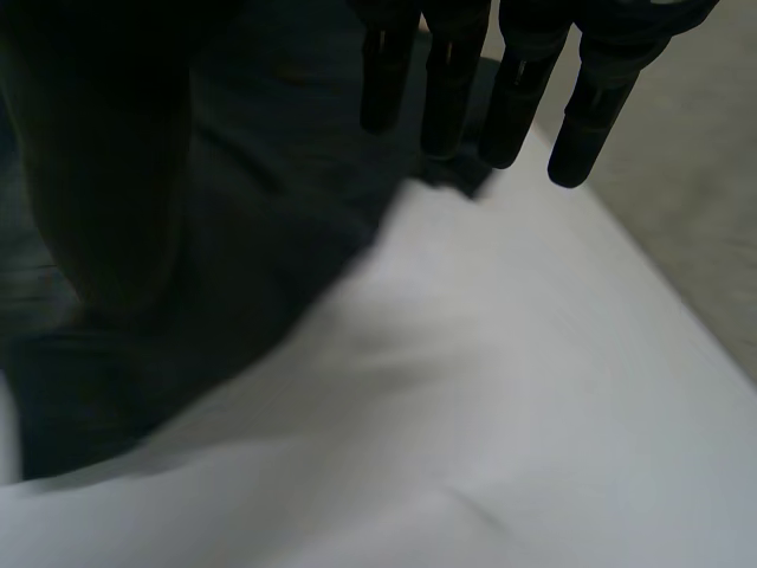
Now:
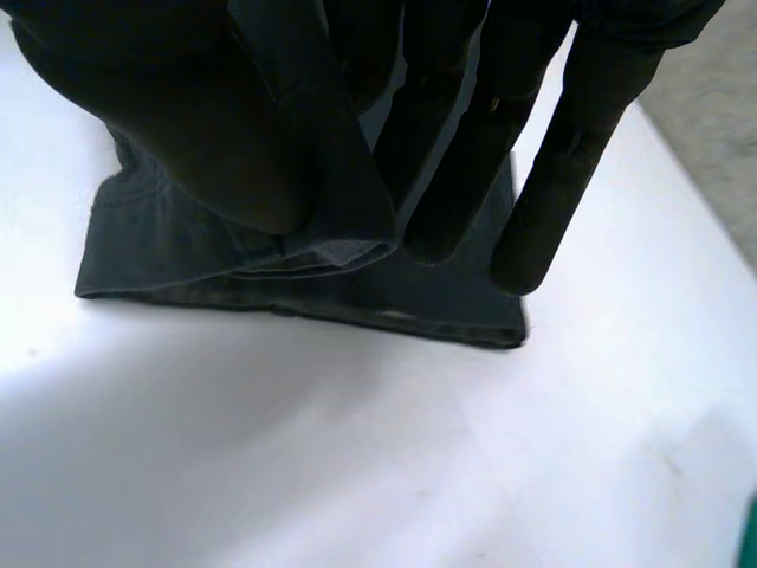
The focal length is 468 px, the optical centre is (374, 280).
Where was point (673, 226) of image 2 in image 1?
[724, 411]
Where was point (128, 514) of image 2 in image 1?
out of view
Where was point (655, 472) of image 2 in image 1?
out of view
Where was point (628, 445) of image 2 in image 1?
out of view
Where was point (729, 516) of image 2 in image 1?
out of view
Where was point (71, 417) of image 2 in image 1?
out of view
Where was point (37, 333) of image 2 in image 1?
out of view
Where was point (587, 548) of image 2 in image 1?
out of view
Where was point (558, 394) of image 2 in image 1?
out of view
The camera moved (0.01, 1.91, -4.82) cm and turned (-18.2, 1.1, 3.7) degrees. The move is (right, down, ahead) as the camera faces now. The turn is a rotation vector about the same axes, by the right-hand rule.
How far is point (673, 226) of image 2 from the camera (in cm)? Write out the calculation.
In image 1: (724, 411)
Lens distortion: small
Corrected for the turn = (724, 411) rotated by (18.2, -1.1, -3.7) degrees = (703, 237)
Shift in x = 703 - 673 = 30 px
Pixels from centre = 703 - 374 = 329 px
Depth = (focal length * move right - pixels from centre * move ahead) / shift = (468 * 0.01 - 329 * (-4.82)) / 30 = (4.68 - (-1585.78)) / 30 = 1590.46 / 30 = 53.0 cm
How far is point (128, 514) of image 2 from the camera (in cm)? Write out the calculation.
In image 1: out of view, so can't triangulate
Depth ≈ 17.7 cm
